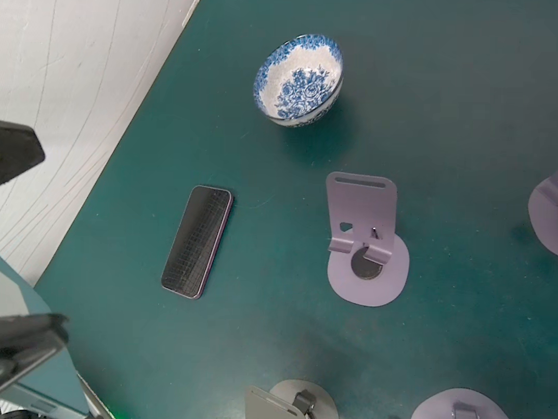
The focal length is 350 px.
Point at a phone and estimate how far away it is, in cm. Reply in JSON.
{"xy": [208, 208], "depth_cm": 49.6}
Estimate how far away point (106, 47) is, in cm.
61.2
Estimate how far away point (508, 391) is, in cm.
30.0
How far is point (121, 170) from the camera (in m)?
0.620
